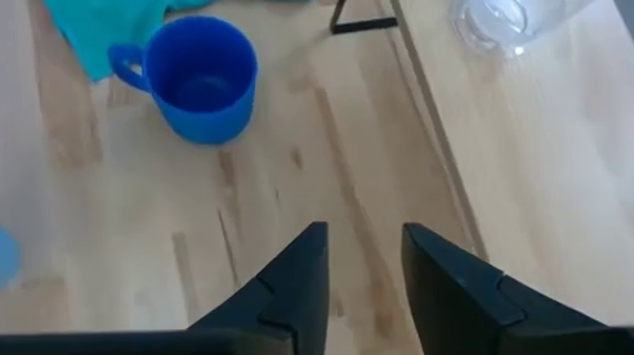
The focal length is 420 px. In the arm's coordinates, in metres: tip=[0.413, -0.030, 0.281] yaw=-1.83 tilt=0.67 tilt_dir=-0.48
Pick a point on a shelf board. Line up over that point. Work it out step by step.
Shelf board: at (544, 157)
Spot straight below the gripper: (292, 278)
Gap right in the image ~ 0.166 m
Gap up in the image ~ 0.080 m
Image right, in the arm's axes = (cos(yaw), sin(yaw)) = (cos(-1.83), sin(-1.83)) = (-0.256, -0.967)
Image up, in the arm's axes = (-sin(yaw), cos(yaw)) = (0.967, -0.256)
Move = gap right * image right + gap up * image up = 0.166 * (-0.256, -0.967) + 0.080 * (0.967, -0.256) = (0.035, -0.181) m
New position = tip + move = (0.413, -0.030) + (0.035, -0.181) = (0.448, -0.211) m
Length of the move = sqrt(0.035**2 + (-0.181)**2) = 0.184 m
Lined up to begin with (within 0.02 m)? 0.184 >= 0.02, so no
